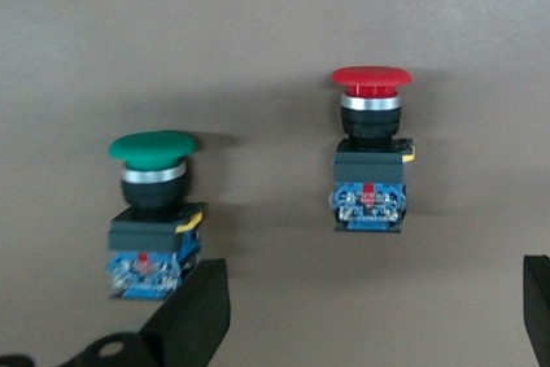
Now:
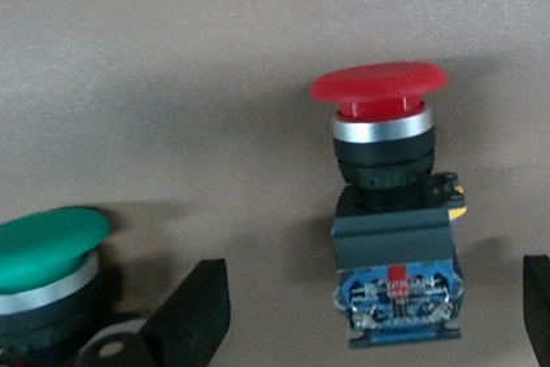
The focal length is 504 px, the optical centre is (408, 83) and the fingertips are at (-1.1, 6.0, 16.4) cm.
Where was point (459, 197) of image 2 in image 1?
[410, 149]
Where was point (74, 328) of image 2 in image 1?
[169, 201]
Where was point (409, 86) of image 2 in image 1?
[390, 81]
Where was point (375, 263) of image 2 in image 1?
[356, 180]
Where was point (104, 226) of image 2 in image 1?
[192, 145]
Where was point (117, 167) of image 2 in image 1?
[202, 111]
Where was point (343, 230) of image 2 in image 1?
[339, 159]
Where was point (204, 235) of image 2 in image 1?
[251, 158]
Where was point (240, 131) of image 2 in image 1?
[281, 97]
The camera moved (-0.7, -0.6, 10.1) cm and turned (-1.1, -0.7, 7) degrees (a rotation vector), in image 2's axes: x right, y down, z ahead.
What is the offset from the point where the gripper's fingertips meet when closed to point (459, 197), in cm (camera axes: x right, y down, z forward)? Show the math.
Same point in image 1: (410, 149)
Lens distortion: small
With the camera's turn undone = (410, 149) rotated by (1.1, 0.7, -7) degrees = (424, 138)
Shift in y = 138 - 197 = -59 px
Pixels from centre = 138 - 83 = 55 px
Depth = (focal length * move down - pixels from centre * move ahead) / shift = (504 * (-0.6) - 55 * 10.1) / (-59) = (-302.4 - 555.5) / (-59) = -857.9 / (-59) = 14.5 cm
Right of the camera = (x - centre x) * depth / focal length = (459 - 408) * 14.5 / 504 = 1.5 cm
Down from the camera = (y - centre y) * depth / focal length = (197 - 83) * 14.5 / 504 = 3.3 cm
Offset = (right, down, depth) - fingertips = (1.5, 3.3, 14.5) - (-1.1, 6.0, 16.4) = (2.6, -2.7, -1.9) cm
Is that point where the fingertips would close? no
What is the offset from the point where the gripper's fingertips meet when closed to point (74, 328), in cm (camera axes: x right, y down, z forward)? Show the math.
Same point in image 1: (169, 201)
Lens distortion: small
With the camera's turn undone = (169, 201) rotated by (1.1, 0.7, -7) degrees = (193, 218)
Shift in x = 193 - 74 = 119 px
Pixels from centre = 193 - 408 = -215 px
Depth = (focal length * move right - pixels from centre * move ahead) / shift = (504 * (-0.7) - (-215) * 10.1) / 119 = (-352.8 - (-2171.5)) / 119 = 1818.7 / 119 = 15.3 cm
Right of the camera ≈ -10.3 cm
Down from the camera ≈ 7.5 cm
Offset = (right, down, depth) - fingertips = (-10.3, 7.5, 15.3) - (-1.1, 6.0, 16.4) = (-9.2, 1.5, -1.1) cm
Is that point where the fingertips would close? no
